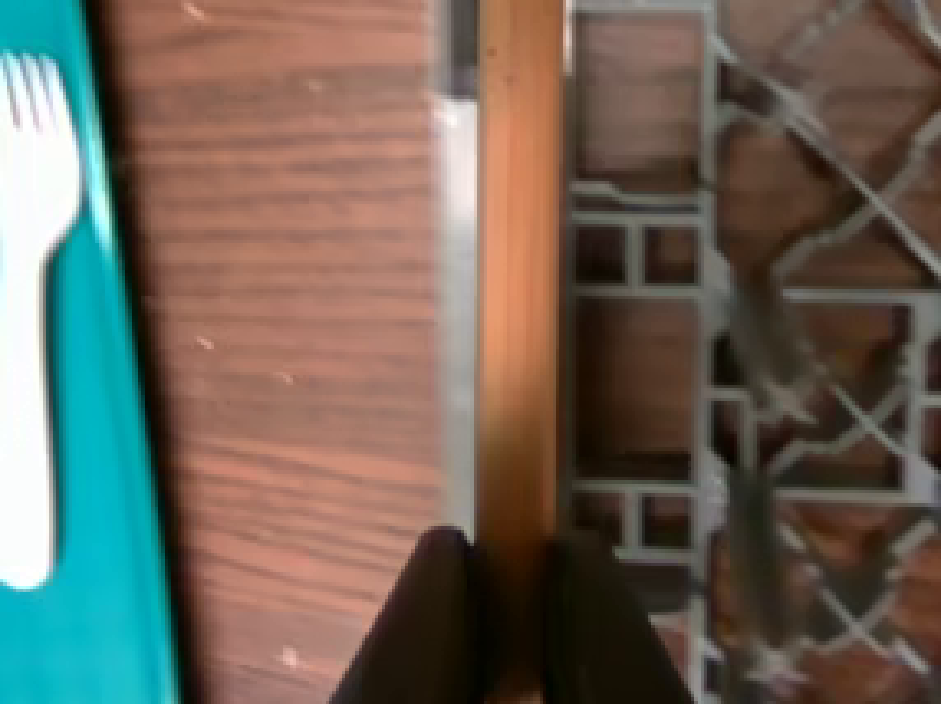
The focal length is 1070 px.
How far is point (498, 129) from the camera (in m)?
0.085
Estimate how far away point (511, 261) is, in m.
0.086
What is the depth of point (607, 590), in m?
0.079
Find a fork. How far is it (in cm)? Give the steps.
Pixel: (34, 123)
Edge pixels: (27, 587), (35, 57)
Apparent span = √((35 − 27)² + (587 − 57)²) = 530 px
Real span ≈ 16.2 cm
Distance = focal length × real span / apparent span = 1070 × 16.2 / 530 = 32.7 cm
